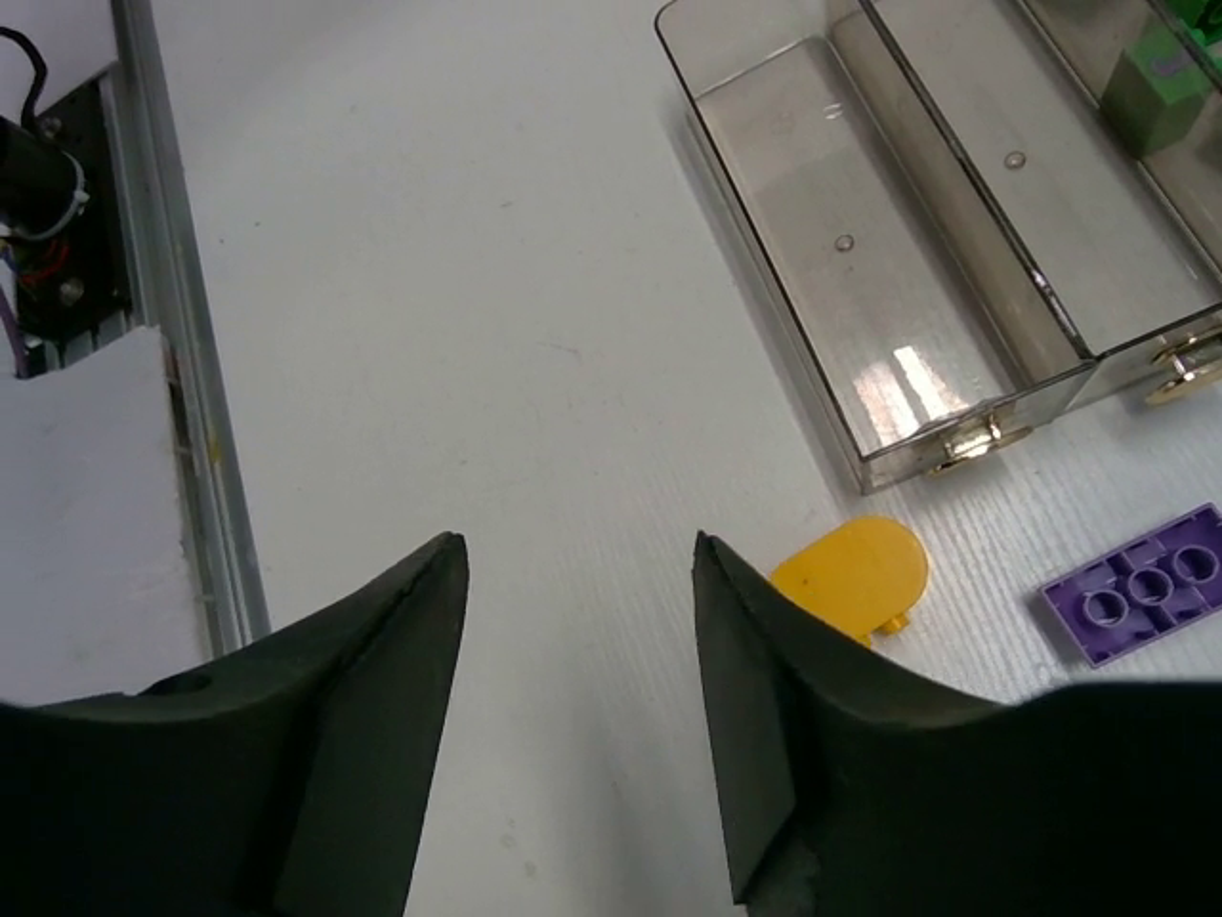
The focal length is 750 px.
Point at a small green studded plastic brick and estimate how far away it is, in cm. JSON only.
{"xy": [1156, 94], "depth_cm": 28.2}
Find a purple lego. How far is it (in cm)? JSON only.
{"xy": [1156, 583], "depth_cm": 25.9}
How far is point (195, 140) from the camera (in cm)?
50.9
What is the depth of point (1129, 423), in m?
0.287
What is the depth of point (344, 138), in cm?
46.2
